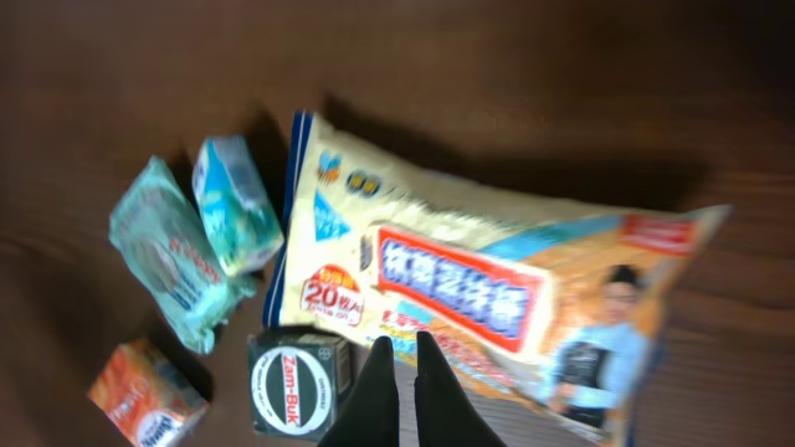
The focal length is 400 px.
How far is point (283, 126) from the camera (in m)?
0.272
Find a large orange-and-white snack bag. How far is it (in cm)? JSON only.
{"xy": [531, 277], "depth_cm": 17.9}
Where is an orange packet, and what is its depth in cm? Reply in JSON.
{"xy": [142, 391], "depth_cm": 27.5}
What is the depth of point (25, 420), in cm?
35.1
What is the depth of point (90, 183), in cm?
32.3
